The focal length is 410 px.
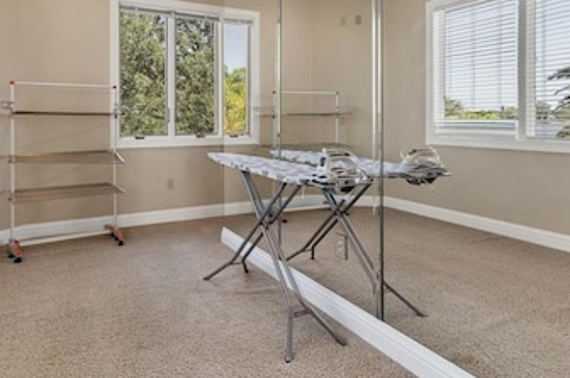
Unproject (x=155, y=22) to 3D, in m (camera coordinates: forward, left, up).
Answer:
(3.85, 1.36, 1.73)

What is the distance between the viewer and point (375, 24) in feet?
7.80

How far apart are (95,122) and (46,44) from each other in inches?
32.8

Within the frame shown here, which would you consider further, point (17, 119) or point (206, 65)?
point (206, 65)

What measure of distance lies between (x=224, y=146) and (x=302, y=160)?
1.63 m

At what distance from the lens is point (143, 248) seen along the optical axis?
3409 millimetres

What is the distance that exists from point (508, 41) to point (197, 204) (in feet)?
10.6

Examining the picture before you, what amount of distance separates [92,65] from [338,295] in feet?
9.69

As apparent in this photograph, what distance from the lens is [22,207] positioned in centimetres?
339

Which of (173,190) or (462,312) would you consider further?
(173,190)

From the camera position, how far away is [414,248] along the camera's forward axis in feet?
8.21

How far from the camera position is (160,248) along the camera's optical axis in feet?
11.3

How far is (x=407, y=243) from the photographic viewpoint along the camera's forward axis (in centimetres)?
247

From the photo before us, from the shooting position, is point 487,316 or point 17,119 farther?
point 17,119

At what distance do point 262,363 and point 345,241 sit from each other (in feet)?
3.04

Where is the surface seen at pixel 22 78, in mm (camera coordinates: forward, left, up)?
(3203, 2344, 976)

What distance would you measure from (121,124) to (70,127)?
49cm

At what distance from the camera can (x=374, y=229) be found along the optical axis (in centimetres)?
240

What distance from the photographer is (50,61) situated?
3307 mm

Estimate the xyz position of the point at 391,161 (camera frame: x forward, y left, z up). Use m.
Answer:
(2.31, -0.54, 0.17)

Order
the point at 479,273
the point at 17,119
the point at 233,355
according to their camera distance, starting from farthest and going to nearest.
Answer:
the point at 17,119
the point at 479,273
the point at 233,355

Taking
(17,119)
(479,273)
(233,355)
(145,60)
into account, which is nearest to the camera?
(233,355)

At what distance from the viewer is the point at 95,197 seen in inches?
148
